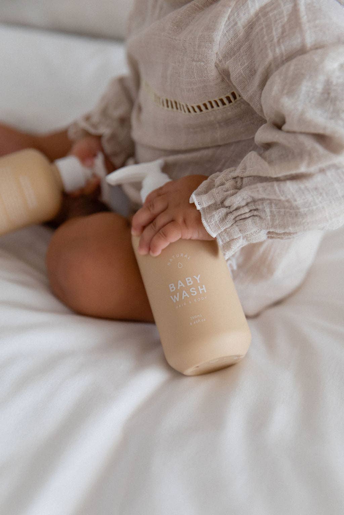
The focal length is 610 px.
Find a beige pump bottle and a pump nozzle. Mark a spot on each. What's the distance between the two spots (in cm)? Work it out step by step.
Beige pump bottle: pixel (189, 294), depth ~ 41.9 cm
Pump nozzle: pixel (140, 174), depth ~ 48.6 cm
Gap across the image ~ 9.8 cm
Depth gap = 48.6 - 41.9 = 6.7 cm
Total distance = sqrt(gap across the image**2 + depth gap**2) = sqrt(9.8**2 + 6.7**2) = 11.9 cm
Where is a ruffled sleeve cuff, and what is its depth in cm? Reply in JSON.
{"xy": [228, 214], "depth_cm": 41.2}
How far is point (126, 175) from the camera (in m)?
0.487
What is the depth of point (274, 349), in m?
0.453
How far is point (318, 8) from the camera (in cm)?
39.6
